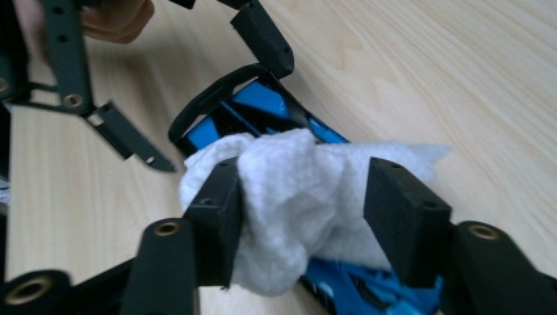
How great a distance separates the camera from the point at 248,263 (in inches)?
3.28

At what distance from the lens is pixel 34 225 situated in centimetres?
17.1

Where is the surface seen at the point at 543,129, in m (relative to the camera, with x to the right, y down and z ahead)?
(0.146, -0.015, 0.156)

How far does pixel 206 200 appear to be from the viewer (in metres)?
0.068

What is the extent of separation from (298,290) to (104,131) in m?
0.112

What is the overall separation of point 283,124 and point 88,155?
0.452 feet

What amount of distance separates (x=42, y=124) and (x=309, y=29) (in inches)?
8.45

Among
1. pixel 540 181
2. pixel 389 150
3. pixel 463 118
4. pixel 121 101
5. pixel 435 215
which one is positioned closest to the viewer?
pixel 435 215

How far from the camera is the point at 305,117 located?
151mm

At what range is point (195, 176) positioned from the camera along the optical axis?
0.305 feet

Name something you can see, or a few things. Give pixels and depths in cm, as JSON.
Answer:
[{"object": "crumpled white cloth", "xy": [289, 197], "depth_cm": 8.3}]

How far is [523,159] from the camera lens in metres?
0.150

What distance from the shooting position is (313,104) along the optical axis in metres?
0.187

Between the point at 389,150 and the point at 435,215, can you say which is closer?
the point at 435,215

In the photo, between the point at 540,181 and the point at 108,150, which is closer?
the point at 540,181

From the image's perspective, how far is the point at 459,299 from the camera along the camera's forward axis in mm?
62

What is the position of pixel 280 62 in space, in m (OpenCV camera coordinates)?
(0.001, -0.050, 0.151)
